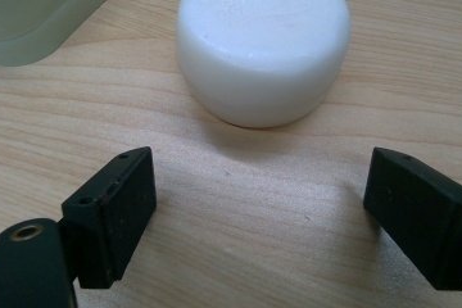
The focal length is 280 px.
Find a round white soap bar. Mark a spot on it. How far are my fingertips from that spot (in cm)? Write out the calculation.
Where the fingertips would meet: at (259, 170), depth ≈ 11.2 cm
Round white soap bar: at (262, 48), depth ≈ 8.9 cm
Ahead = object depth − fingertip depth = 8.9 − 11.2 = -2.3 cm
Right of the fingertips ≈ -0.1 cm
Down from the fingertips ≈ -4.0 cm
Straight-line distance = √(ahead² + right² + down²) = √((-2.3)² + (-0.1)² + (-4.0)²) = 4.6 cm
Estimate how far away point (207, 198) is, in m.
0.104
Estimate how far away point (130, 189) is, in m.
0.073
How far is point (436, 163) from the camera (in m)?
0.111
